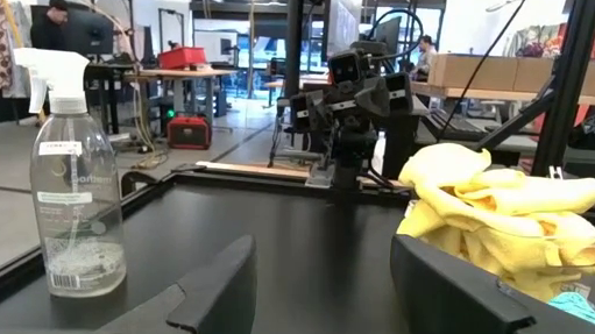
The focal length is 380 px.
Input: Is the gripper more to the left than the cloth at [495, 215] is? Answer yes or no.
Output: Yes.
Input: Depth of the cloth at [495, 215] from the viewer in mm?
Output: 383 mm.
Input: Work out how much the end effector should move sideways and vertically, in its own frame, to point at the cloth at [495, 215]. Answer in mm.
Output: Right: 198 mm, down: 99 mm.
